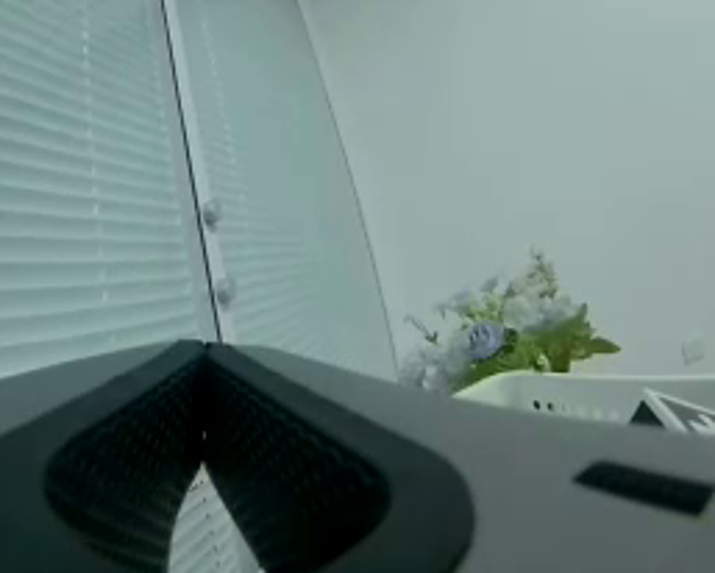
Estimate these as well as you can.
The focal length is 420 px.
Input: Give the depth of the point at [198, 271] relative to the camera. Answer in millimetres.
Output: The depth is 516 mm.
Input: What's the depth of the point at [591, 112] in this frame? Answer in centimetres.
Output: 154.6 cm from the camera.
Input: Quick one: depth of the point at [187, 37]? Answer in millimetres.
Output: Around 565 mm.
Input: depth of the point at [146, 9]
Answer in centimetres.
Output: 46.2 cm, roughly.
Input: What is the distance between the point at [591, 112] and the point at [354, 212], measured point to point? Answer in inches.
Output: Estimated: 39.3 in.
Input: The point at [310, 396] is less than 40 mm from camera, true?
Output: no
